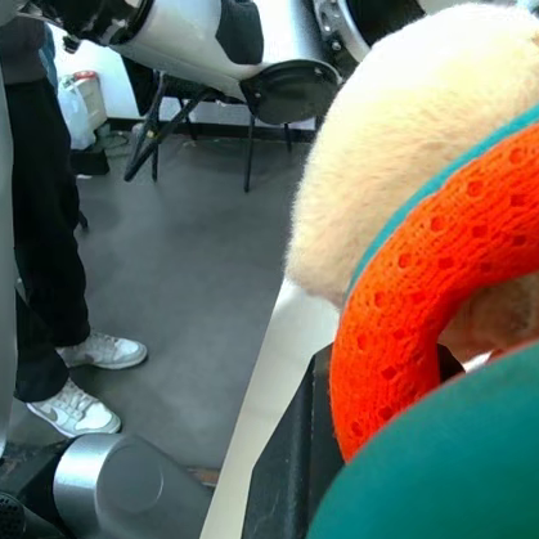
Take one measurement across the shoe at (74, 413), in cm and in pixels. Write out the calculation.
Physical size ~ 9.4 cm
Endpoints: (61, 433), (88, 395)
Size in the image = sqrt((88 - 61)**2 + (433 - 395)**2) = 47 px
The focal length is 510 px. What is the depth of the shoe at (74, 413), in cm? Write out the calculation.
Distance = focal length * physical size / size in the image = 510 * 9.4 / 47 = 102.0 cm
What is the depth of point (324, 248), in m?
0.096
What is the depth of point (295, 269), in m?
0.102
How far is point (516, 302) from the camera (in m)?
0.088
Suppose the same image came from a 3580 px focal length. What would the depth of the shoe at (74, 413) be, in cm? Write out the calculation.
Distance = focal length * physical size / size in the image = 3580 * 9.4 / 47 = 716.0 cm
